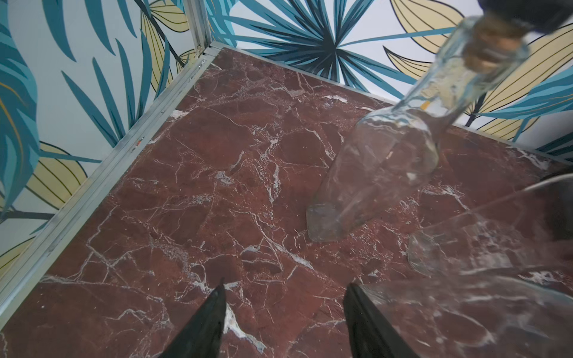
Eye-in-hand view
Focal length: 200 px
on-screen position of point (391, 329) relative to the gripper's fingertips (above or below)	below
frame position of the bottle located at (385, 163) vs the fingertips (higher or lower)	higher
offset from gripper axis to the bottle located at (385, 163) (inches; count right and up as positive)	2.5, 1.5
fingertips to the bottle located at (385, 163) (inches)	3.7
